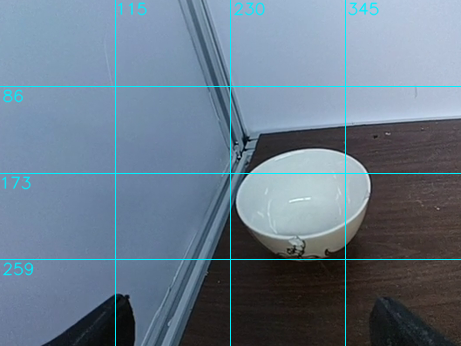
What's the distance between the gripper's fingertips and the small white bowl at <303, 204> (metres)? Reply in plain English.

approx 0.204 meters

